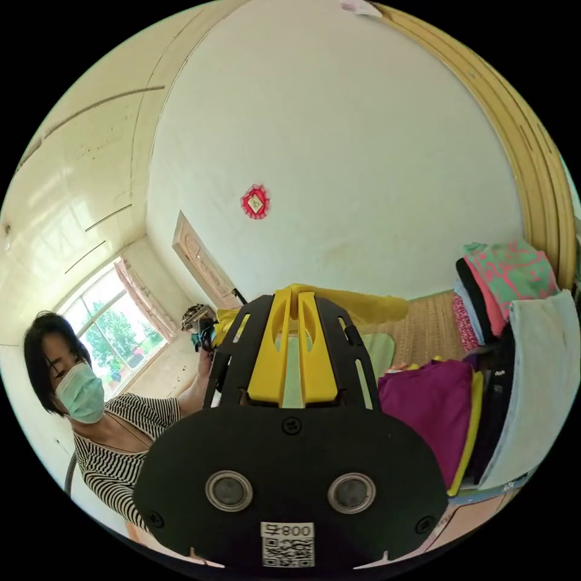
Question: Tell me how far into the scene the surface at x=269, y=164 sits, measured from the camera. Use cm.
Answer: Somewhere near 94.8 centimeters.

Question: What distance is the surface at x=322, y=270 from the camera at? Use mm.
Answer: Estimated at 1307 millimeters.

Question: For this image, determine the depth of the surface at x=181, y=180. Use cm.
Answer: About 140.9 centimeters from the camera.

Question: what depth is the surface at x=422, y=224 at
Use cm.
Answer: About 72.9 centimeters.

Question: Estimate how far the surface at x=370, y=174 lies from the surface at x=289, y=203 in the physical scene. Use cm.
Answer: About 57.2 centimeters, straight-line.

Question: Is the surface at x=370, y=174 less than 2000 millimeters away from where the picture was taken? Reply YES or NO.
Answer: YES

